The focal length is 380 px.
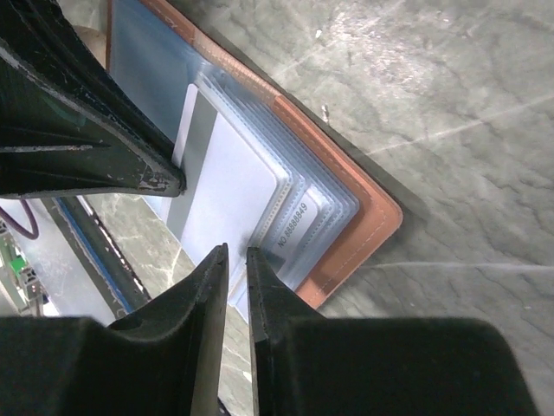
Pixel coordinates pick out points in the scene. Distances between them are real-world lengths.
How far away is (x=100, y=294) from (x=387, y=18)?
406mm

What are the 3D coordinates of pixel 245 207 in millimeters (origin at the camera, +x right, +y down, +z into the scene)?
(-12, 0, 140)

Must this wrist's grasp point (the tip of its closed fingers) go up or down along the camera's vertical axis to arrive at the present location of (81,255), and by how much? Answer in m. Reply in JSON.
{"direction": "down", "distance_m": 0.033}

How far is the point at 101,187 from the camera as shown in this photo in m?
0.159

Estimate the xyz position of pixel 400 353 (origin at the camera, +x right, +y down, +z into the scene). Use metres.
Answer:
(0.010, 0.012, 0.032)

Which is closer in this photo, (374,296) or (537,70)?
(537,70)

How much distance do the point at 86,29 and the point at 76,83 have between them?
0.235ft

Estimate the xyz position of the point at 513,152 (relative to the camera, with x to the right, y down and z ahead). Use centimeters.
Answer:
(5.6, -1.3, 9.3)

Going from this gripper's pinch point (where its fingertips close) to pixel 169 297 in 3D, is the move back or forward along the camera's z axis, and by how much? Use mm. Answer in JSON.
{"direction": "back", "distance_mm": 59}

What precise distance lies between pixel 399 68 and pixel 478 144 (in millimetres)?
28

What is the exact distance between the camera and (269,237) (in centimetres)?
13.7

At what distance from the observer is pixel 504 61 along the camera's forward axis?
0.087 metres

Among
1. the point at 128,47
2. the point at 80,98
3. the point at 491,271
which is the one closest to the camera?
the point at 491,271

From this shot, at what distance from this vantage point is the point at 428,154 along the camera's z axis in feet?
0.350

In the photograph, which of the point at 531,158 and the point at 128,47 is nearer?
the point at 531,158

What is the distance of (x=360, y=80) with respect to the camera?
4.35 inches

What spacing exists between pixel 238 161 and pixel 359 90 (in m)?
0.048

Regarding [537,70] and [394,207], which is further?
[394,207]

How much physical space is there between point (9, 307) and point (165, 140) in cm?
100.5

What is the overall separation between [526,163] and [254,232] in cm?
8.6

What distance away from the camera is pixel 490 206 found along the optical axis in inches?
4.01

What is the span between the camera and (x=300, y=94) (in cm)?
12.6

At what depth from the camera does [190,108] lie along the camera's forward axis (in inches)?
5.76

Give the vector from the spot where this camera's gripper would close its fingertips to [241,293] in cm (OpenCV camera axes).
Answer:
(0.0, 2.0, 1.7)

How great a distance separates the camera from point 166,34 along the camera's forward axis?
148mm

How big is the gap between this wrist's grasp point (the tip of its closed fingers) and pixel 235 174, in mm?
32

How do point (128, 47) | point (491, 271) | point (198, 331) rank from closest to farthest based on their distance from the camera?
point (198, 331) < point (491, 271) < point (128, 47)
